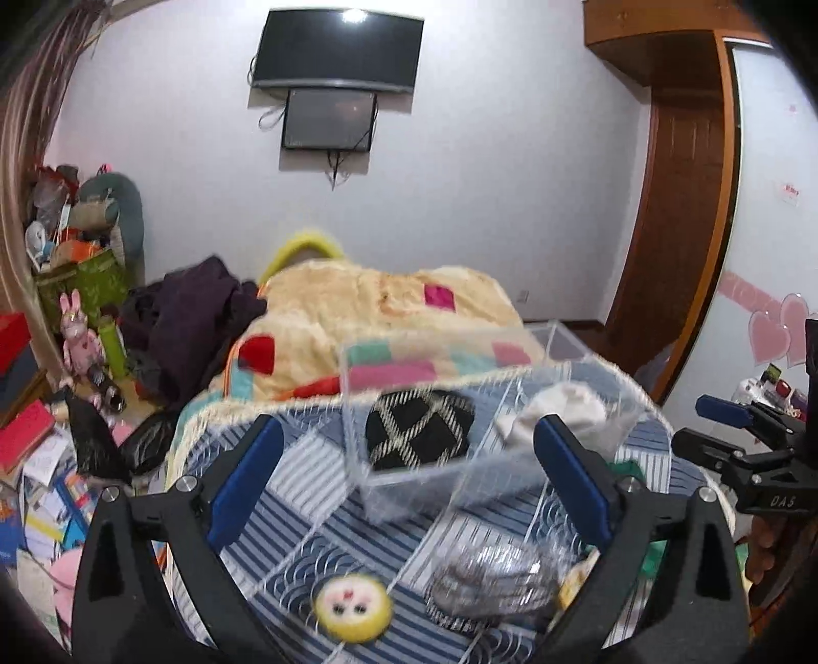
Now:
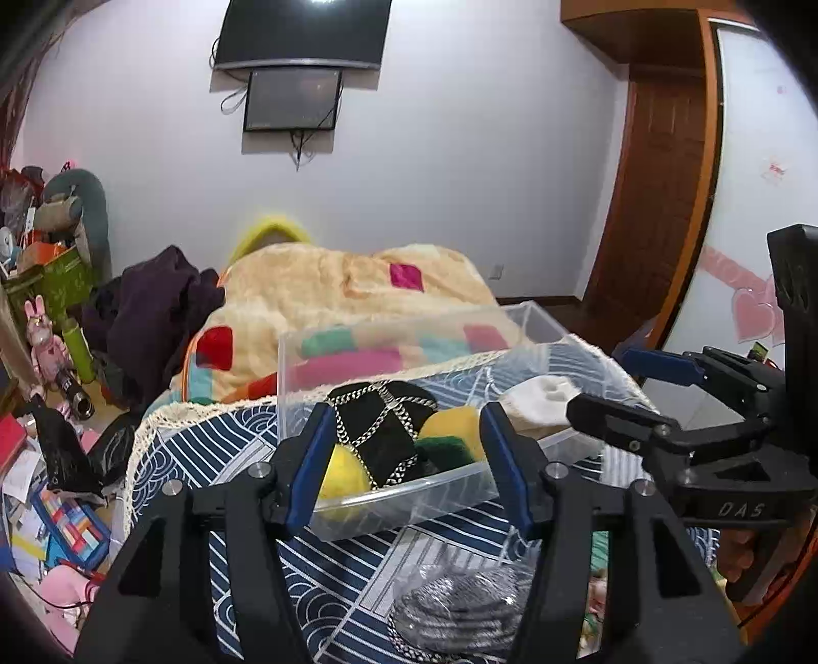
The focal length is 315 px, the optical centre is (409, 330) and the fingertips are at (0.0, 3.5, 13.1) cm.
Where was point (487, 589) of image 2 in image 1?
[515, 562]
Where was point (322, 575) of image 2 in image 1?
[366, 553]
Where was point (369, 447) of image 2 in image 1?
[416, 442]
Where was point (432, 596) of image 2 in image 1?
[467, 567]
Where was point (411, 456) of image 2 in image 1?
[451, 451]
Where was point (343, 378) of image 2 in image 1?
[386, 385]
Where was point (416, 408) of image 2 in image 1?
[457, 411]
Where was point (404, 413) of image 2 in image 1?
[447, 414]
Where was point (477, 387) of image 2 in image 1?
[507, 396]
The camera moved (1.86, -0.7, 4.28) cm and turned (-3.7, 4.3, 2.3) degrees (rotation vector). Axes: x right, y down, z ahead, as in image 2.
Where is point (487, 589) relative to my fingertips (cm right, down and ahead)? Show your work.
Same point in image 1: (515, 562)
Lens distortion: too large to triangulate
Depth: about 12.9 cm
Right of the camera: about 4.4 cm
Down from the camera: about 14.7 cm
From the fingertips = (right, down, depth) - fingertips = (4.4, 14.7, 12.9) - (0.0, 3.5, 13.1) = (4.4, 11.2, -0.2) cm
Between the fingers? no
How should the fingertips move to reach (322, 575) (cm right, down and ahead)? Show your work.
Same point in image 1: (366, 553)
Lens distortion: too large to triangulate
Depth: about 15.4 cm
Right of the camera: about -5.7 cm
Down from the camera: about 16.1 cm
From the fingertips = (right, down, depth) - fingertips = (-5.7, 16.1, 15.4) - (0.0, 3.5, 13.1) = (-5.7, 12.6, 2.3) cm
Between the fingers? no
